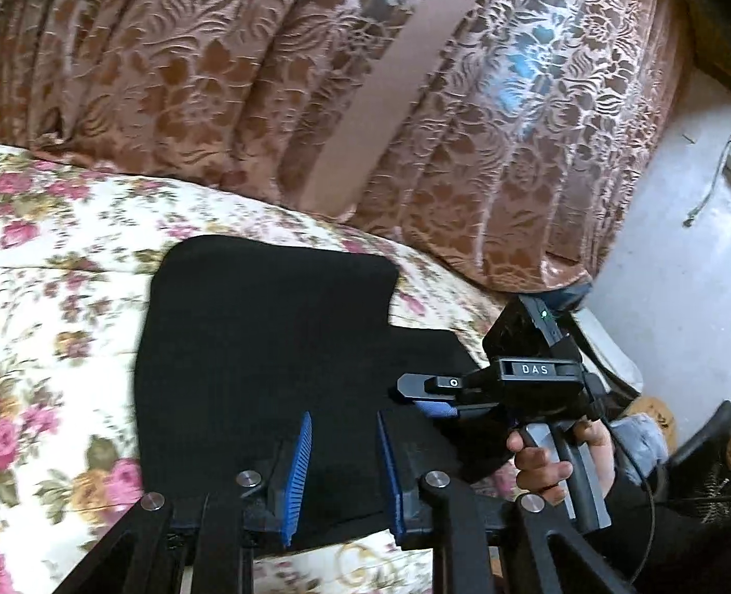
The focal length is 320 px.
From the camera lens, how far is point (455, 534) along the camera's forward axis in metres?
0.052

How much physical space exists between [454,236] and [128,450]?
782 millimetres

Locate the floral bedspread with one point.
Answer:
(13,386)

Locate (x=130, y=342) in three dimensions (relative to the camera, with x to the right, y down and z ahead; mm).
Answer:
(-182, 31, 197)

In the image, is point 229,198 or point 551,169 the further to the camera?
point 551,169

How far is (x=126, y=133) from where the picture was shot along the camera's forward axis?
1.133ft

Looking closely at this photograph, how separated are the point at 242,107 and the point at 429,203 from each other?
0.483 m

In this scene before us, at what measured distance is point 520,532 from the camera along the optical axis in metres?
0.052

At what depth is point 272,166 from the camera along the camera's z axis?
1.684 ft

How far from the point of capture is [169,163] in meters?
0.440

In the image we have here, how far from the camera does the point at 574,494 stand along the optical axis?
177 millimetres

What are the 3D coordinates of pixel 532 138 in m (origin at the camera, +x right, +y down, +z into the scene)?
(0.400, -0.384, 0.617)

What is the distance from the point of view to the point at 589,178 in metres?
0.703

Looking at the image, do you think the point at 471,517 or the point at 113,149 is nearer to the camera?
the point at 471,517

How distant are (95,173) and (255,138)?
0.920ft

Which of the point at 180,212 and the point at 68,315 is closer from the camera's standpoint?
the point at 68,315

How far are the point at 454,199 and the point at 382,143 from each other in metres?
0.256

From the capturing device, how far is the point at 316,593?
0.433 feet
